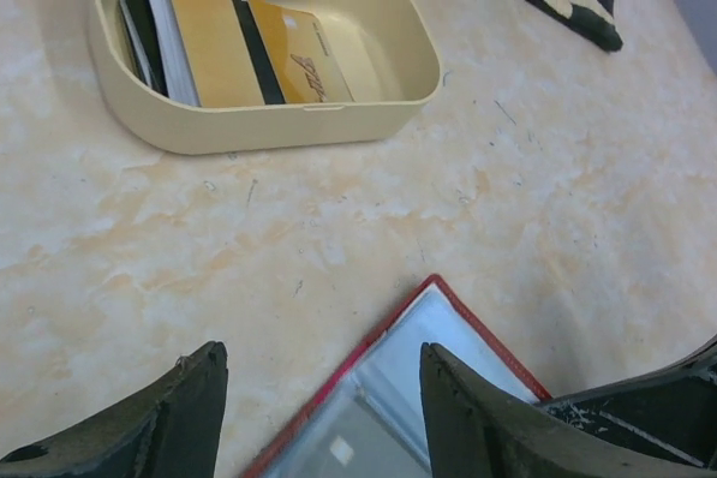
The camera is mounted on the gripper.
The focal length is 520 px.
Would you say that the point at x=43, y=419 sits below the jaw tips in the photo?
Yes.

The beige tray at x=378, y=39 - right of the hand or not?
Yes.

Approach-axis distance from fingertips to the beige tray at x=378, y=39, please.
~26.3 cm.

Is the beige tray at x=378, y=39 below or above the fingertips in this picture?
Above.

